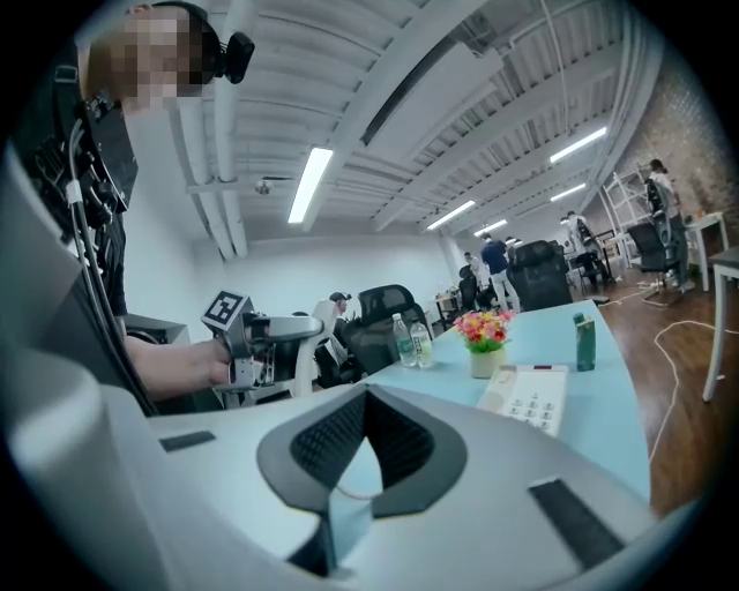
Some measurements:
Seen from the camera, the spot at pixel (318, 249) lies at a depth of 310 cm.
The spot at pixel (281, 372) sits 24 cm from the camera.
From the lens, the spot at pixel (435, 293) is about 417 cm away.
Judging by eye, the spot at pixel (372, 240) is 369 cm from the camera.
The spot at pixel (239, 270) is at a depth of 244 cm.
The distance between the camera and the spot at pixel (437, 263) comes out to 444 cm.
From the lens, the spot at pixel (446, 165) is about 224 cm away.
